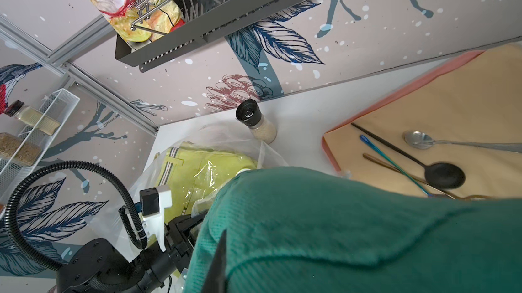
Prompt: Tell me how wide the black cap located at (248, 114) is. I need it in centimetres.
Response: 6.6

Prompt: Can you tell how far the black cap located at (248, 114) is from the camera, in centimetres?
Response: 53.6

